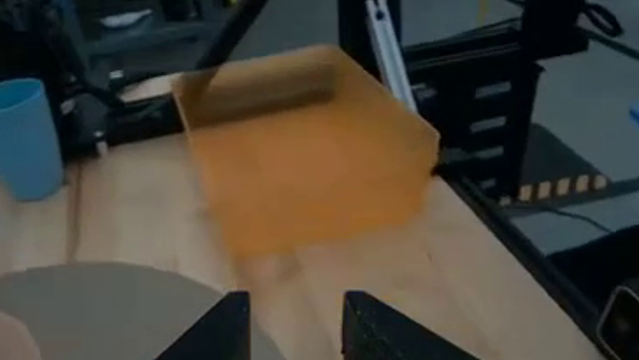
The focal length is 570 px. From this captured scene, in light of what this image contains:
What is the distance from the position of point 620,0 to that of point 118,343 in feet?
13.17

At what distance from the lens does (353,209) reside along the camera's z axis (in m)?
0.46

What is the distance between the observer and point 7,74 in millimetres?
549

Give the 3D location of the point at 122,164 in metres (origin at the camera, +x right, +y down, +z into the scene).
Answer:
(-0.213, -0.017, 0.594)

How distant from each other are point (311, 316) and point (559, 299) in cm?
16.5

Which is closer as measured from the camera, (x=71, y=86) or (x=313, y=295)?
(x=313, y=295)

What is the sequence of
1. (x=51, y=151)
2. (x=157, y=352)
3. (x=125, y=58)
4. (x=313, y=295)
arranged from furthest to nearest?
(x=125, y=58)
(x=51, y=151)
(x=313, y=295)
(x=157, y=352)

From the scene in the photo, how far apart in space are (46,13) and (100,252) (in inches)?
10.45

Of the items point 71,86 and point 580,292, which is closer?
point 580,292

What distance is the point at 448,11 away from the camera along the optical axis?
3408 millimetres

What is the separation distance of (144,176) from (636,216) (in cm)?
173.9

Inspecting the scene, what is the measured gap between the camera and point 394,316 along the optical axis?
0.09 metres

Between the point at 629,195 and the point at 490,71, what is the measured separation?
1.49 m

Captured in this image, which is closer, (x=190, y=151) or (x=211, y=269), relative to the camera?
(x=211, y=269)

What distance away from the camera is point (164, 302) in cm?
40.7

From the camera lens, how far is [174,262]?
44.9cm

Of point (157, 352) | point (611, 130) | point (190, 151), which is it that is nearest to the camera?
point (157, 352)

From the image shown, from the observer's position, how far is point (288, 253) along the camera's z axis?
1.474 ft

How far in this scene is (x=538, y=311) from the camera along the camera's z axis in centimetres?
38.6

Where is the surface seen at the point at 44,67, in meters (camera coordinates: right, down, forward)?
(-0.282, -0.116, 0.564)

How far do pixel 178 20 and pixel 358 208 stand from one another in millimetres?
2861

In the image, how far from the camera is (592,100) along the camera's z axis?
2.58m

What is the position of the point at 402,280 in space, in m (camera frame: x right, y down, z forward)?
(0.059, 0.073, 0.419)
